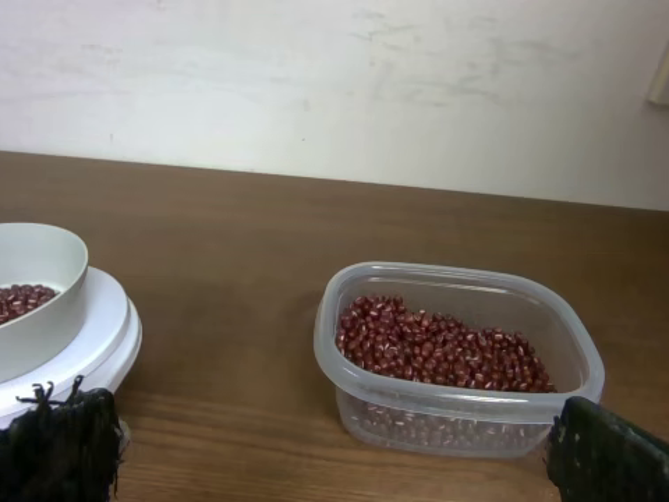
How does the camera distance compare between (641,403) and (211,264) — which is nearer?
(641,403)

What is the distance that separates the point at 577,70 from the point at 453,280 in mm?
382

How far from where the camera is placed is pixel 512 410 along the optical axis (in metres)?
0.222

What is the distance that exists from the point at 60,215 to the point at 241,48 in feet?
0.930

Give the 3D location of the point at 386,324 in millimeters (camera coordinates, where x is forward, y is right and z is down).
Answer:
(295, 34, 48)

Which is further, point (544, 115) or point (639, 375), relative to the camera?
point (544, 115)

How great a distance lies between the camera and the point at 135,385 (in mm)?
308

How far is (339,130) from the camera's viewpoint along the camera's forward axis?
591 mm

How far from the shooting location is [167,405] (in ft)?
0.974

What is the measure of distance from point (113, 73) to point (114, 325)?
1.339ft

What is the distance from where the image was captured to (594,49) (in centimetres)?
51.9

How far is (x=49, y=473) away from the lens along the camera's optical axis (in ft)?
0.243

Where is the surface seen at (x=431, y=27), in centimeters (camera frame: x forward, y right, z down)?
(52.1, 11.3, -26.0)

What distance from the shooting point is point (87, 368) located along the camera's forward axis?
0.273 meters

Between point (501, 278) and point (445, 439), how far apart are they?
0.384 ft

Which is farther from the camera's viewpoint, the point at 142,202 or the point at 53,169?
the point at 53,169

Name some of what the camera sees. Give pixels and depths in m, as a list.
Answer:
- pale wall [317, 84]: 0.564 m
- scale [110, 335]: 0.295 m
- tub [459, 410]: 0.224 m

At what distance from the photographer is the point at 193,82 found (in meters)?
0.574
